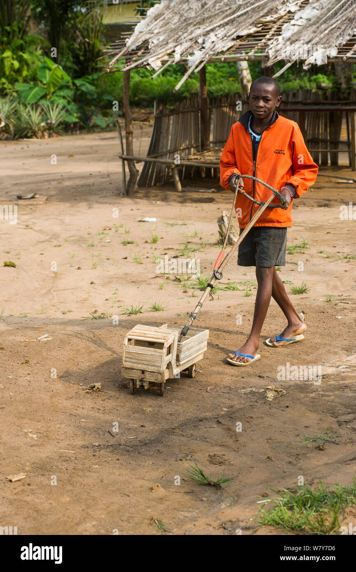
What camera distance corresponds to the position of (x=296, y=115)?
42.4ft

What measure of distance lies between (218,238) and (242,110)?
5921 mm

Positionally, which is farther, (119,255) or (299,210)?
(299,210)

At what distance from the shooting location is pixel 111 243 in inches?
306

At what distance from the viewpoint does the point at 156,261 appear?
22.7 feet

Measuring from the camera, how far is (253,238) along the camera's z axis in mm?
4266

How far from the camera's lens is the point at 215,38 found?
30.7 ft

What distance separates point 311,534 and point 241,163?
2.57m

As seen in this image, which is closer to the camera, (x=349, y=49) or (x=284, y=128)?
(x=284, y=128)

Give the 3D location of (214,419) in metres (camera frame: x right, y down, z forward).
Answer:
(0.22, 0.81, 3.51)

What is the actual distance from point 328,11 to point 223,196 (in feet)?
11.7

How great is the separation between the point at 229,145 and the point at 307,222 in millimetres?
4859

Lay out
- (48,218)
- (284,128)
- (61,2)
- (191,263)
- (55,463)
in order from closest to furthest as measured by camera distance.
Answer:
(55,463), (284,128), (191,263), (48,218), (61,2)

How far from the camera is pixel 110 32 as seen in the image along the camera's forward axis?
2848 centimetres

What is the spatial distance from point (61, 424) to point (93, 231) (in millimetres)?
5252

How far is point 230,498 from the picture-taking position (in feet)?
9.04

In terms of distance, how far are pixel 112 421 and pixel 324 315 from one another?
96.3 inches

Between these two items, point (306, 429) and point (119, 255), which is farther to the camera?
point (119, 255)

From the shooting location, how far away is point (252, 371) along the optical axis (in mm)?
4148

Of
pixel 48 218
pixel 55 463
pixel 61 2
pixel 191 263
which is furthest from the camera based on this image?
pixel 61 2

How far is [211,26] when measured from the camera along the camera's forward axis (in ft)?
32.2

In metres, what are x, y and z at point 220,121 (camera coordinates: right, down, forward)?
(0.94, -3.63, 12.80)

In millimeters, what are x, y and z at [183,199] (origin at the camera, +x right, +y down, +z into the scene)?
(105, -1569, 10555)
